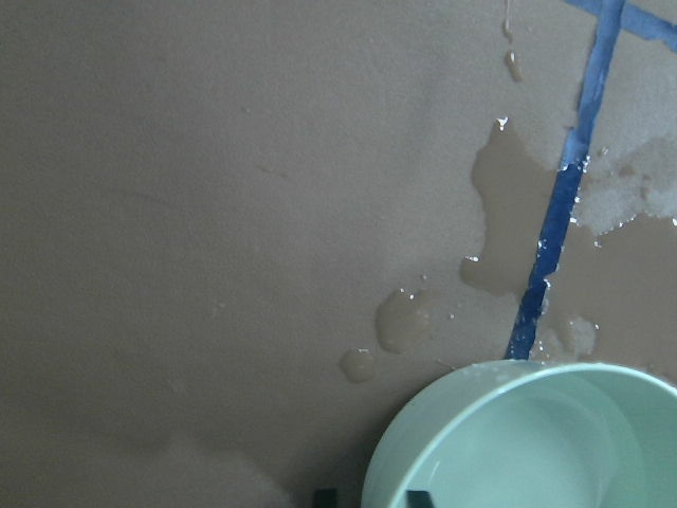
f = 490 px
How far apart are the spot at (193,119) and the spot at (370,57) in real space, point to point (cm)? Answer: 6.0
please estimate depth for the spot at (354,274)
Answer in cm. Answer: 16.4
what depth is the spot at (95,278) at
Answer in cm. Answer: 14.7
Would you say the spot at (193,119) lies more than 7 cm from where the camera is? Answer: yes
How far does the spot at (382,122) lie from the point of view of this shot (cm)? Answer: 16.3
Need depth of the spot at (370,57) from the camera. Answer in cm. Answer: 16.0
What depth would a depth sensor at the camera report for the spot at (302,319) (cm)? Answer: 16.1
